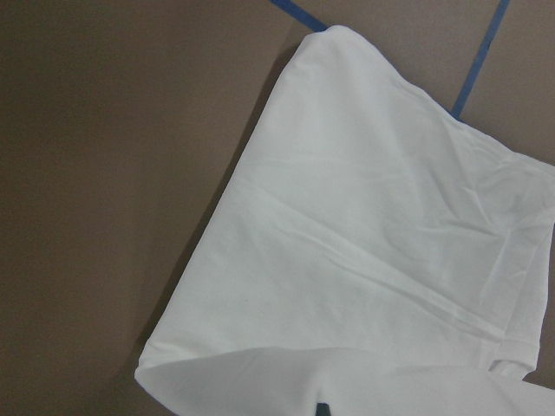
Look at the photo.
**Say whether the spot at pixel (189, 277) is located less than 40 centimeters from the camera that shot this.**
yes

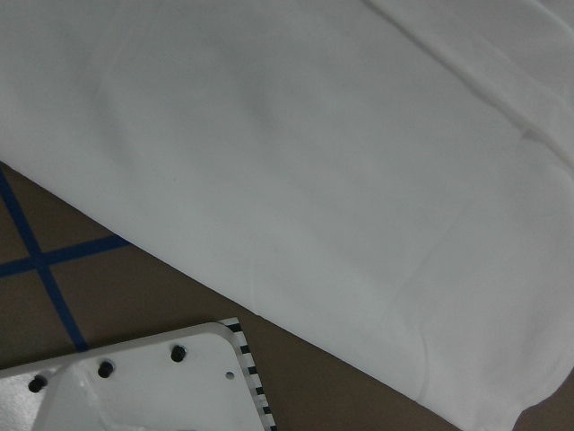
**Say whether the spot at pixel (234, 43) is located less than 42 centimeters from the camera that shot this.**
yes

